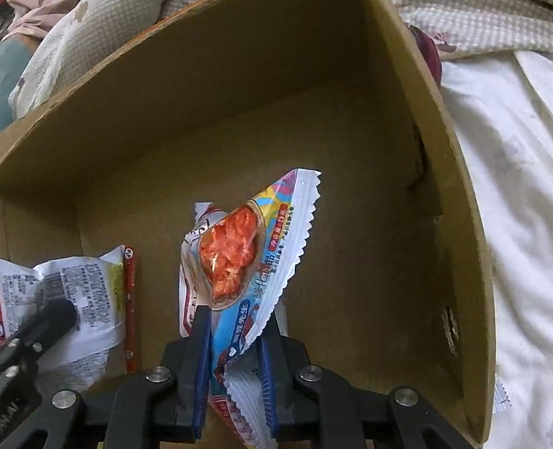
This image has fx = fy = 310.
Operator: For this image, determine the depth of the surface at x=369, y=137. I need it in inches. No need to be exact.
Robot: 7 inches.
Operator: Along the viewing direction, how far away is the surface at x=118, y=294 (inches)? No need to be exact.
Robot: 7 inches.
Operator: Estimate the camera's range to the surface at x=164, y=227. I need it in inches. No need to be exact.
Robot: 9 inches.
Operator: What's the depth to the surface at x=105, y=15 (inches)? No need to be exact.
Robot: 10 inches.
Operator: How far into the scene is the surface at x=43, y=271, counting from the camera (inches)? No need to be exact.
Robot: 5 inches.
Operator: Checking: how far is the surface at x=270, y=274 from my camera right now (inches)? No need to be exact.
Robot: 4 inches.
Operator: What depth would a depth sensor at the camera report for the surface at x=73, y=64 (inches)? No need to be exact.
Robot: 12 inches.
